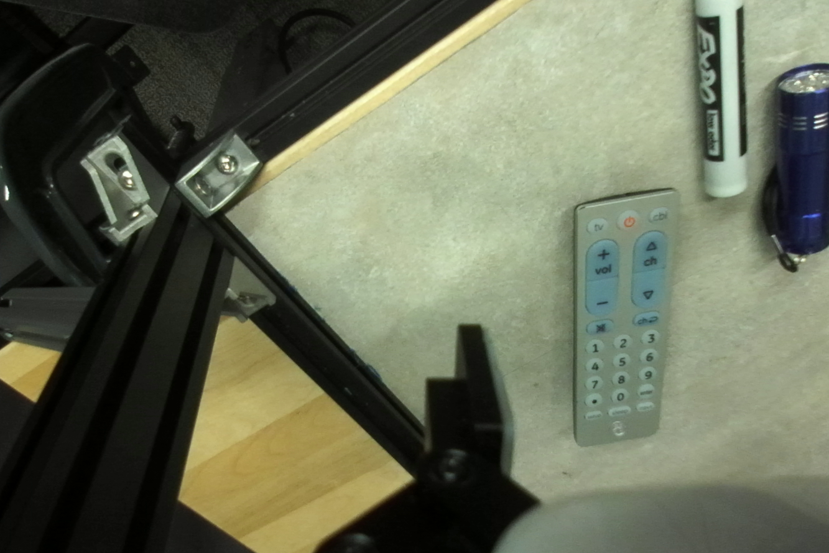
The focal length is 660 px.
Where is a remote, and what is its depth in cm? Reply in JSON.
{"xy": [625, 224], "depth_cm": 30.7}
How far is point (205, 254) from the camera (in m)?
0.270
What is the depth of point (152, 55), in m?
1.091
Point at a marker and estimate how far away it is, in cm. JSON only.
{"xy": [720, 180], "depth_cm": 30.2}
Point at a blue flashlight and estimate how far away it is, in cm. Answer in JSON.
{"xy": [811, 84], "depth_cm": 27.9}
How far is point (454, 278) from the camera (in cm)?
33.9
